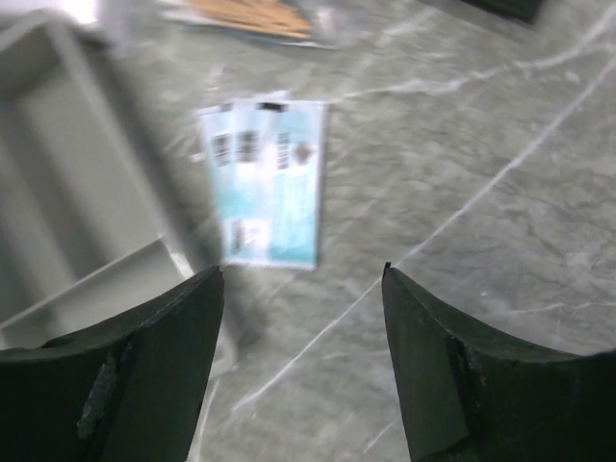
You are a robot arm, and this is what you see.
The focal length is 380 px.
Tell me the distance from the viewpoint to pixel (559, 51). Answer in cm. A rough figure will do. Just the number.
21

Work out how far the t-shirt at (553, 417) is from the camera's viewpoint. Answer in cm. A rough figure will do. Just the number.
Not in this picture.

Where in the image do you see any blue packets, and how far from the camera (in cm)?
(273, 183), 24 centimeters

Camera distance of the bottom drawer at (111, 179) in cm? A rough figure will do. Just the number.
Not in the image.

